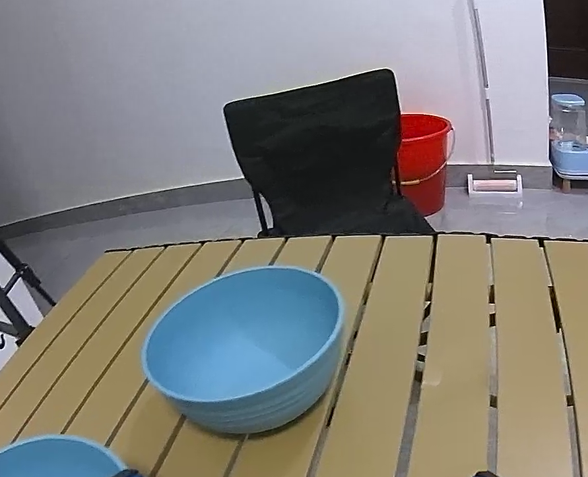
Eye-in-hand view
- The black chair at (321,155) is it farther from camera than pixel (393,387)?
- Yes
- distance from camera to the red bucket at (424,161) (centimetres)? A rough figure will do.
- 149 cm
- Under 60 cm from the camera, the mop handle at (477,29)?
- No
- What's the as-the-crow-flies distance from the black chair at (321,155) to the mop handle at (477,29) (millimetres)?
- 894 mm
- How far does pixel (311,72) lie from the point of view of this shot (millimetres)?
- 1724 mm
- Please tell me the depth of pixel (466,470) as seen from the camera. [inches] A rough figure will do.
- 11 in
